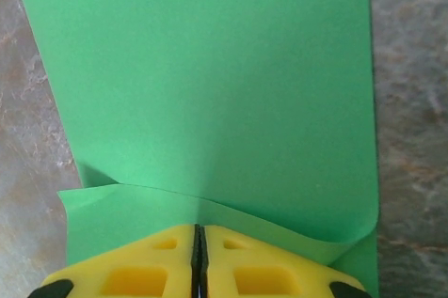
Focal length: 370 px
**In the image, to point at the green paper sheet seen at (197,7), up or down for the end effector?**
up

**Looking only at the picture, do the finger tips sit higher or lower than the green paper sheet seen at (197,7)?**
lower

